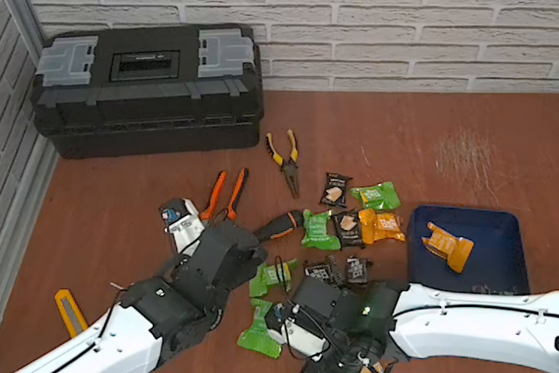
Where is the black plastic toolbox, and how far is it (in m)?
(132, 90), 0.989 m
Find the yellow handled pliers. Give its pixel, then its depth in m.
(295, 151), 1.115 m
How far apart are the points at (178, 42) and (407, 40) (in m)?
0.464
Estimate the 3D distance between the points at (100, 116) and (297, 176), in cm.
37.9
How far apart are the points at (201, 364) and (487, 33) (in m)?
0.835
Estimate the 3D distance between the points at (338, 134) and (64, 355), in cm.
75.8
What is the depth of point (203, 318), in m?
0.610
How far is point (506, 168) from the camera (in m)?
1.113
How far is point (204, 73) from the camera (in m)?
1.017
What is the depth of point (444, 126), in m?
1.185
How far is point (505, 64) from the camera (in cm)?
123.0
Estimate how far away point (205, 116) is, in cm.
103.5
